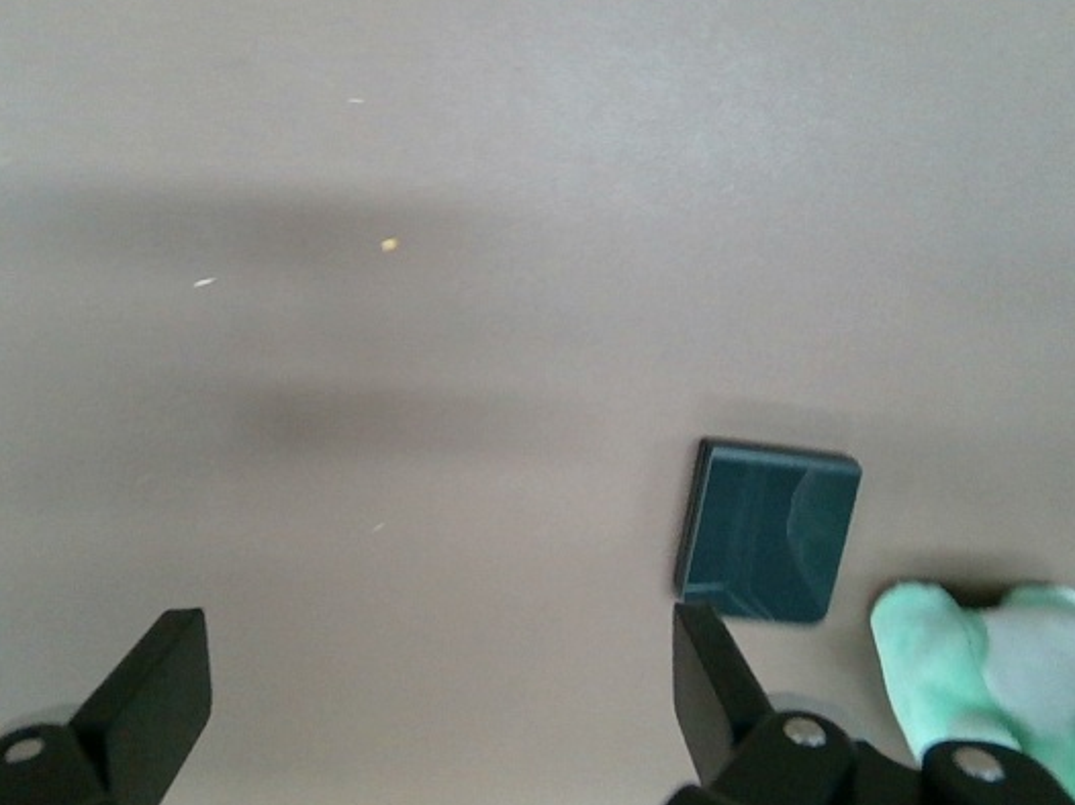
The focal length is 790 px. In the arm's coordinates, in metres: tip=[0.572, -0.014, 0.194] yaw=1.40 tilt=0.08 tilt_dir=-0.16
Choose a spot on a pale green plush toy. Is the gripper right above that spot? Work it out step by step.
Pale green plush toy: pixel (1010, 667)
Spot straight below the gripper: (464, 377)
Error right in the image ≈ 0.213 m
Error up in the image ≈ -0.102 m
Image right, in the arm's axes = (cos(yaw), sin(yaw)) = (cos(1.40), sin(1.40)) = (0.170, 0.985)
Image up, in the arm's axes = (-sin(yaw), cos(yaw)) = (-0.985, 0.170)
Move = error right × image right + error up × image up = 0.213 × (0.170, 0.985) + (-0.102) × (-0.985, 0.170) = (0.137, 0.192) m
Target = tip + move = (0.572, -0.014) + (0.137, 0.192) = (0.709, 0.178) m
Distance to move = √(0.137² + 0.192²) = 0.236 m
Lined up (within 0.02 m)? 0.236 ≥ 0.02, so no
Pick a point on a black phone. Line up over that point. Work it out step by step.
Black phone: pixel (767, 530)
Spot straight below the gripper: (464, 377)
Error right in the image ≈ 0.139 m
Error up in the image ≈ -0.074 m
Image right, in the arm's axes = (cos(yaw), sin(yaw)) = (cos(1.40), sin(1.40)) = (0.170, 0.985)
Image up, in the arm's axes = (-sin(yaw), cos(yaw)) = (-0.985, 0.170)
Move = error right × image right + error up × image up = 0.139 × (0.170, 0.985) + (-0.074) × (-0.985, 0.170) = (0.097, 0.124) m
Target = tip + move = (0.572, -0.014) + (0.097, 0.124) = (0.669, 0.110) m
Distance to move = √(0.097² + 0.124²) = 0.157 m
Lined up before moving (within 0.02 m)? 0.157 ≥ 0.02, so no
